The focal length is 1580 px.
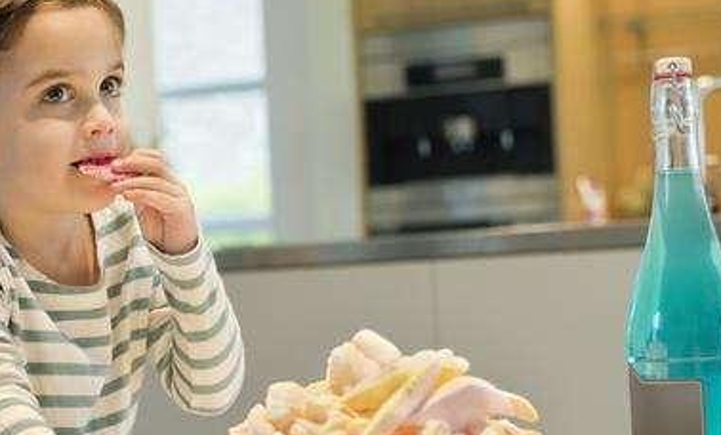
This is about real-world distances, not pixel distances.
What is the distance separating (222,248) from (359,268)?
281 millimetres

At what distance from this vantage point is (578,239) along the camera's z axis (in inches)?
103

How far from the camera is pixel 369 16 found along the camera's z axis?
19.5 feet

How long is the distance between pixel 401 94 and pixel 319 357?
316 cm

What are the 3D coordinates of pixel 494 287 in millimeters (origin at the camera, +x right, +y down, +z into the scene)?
(225, 117, 2650)

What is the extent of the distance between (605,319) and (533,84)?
10.2 ft

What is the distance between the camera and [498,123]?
18.7 ft

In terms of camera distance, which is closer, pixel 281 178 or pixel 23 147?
pixel 23 147

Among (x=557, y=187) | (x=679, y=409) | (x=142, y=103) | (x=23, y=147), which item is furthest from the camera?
(x=557, y=187)

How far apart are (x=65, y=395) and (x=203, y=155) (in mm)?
7890

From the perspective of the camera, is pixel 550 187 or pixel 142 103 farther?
pixel 550 187

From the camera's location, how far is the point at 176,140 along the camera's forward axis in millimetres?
9098

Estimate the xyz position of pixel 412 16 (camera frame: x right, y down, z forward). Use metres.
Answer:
(0.19, -0.75, 5.87)

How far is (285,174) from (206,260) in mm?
5033

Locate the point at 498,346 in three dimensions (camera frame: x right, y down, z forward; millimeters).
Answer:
(232, 216, 2648)

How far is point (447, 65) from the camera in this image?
5.76 metres

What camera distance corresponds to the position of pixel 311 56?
6191 mm

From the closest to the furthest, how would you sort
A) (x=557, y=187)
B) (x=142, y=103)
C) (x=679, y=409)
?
(x=679, y=409) < (x=142, y=103) < (x=557, y=187)

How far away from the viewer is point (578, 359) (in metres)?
2.62

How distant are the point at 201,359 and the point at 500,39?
4.46 metres

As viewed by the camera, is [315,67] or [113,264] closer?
[113,264]

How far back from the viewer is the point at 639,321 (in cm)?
98

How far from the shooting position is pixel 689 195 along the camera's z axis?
100cm
